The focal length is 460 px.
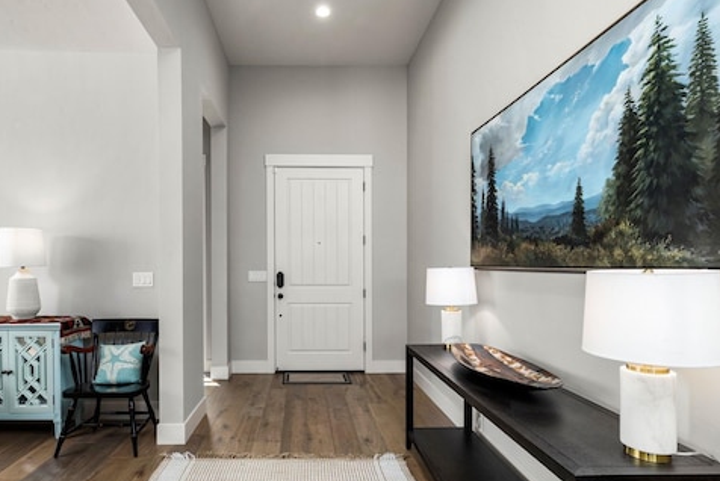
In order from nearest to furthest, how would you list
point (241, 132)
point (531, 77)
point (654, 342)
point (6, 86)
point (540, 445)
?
point (654, 342), point (540, 445), point (531, 77), point (6, 86), point (241, 132)

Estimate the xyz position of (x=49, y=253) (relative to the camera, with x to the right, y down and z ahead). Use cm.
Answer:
(-238, 10, 338)

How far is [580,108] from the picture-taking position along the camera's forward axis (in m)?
1.86

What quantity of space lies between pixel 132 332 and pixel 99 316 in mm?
494

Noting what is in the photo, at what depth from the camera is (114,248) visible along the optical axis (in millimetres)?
3440

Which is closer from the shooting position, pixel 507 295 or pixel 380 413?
pixel 507 295

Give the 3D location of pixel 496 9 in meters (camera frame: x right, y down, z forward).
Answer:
(0.74, -1.25, 2.67)

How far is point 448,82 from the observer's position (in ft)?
11.5

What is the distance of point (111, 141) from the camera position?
347cm

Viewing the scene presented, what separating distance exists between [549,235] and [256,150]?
334 cm

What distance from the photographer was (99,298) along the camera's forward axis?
11.1ft

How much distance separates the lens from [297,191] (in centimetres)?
471

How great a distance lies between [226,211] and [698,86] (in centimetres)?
392

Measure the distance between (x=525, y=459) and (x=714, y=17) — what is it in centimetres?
187

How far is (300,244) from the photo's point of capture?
4704mm

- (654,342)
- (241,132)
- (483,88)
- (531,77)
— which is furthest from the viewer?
(241,132)

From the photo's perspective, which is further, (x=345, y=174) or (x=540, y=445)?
(x=345, y=174)

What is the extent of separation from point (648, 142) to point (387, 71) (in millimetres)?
3704

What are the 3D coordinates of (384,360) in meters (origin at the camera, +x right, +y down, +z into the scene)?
(0.25, 1.25, 4.71)

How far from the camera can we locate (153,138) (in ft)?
11.5

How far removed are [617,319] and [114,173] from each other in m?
3.49

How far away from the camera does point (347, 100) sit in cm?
479

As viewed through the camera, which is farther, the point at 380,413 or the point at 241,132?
the point at 241,132
